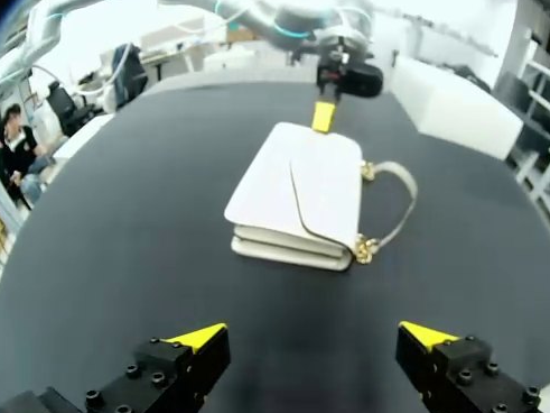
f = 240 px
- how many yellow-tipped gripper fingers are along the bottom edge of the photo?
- there are two.
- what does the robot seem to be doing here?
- handling a white handbag
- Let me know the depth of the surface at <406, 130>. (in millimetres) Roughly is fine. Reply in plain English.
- Estimated at 491 mm.
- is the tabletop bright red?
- no, it's dark grey
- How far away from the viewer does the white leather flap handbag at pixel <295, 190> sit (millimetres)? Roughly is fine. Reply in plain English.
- It's about 248 mm away.
